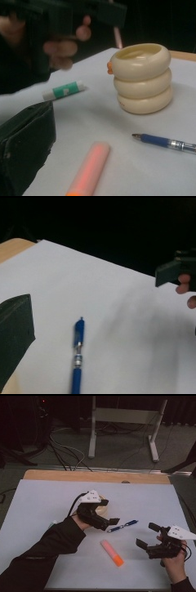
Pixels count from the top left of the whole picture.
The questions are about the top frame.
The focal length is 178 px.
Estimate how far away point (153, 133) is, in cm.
26.6
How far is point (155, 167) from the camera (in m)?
0.216
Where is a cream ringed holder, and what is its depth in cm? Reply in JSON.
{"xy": [145, 77], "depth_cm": 26.6}
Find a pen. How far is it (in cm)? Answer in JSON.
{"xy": [187, 147], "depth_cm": 22.5}
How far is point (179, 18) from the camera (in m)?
1.454
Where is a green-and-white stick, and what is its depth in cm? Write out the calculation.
Pixel: (64, 89)
Endpoints: (43, 97), (82, 84)
Span in the image = sqrt((82 - 43)**2 + (97 - 84)**2) = 41 px
True span ~ 9.3 cm
Depth = focal length * true span / span in the image = 178 * 9.3 / 41 = 40.4 cm
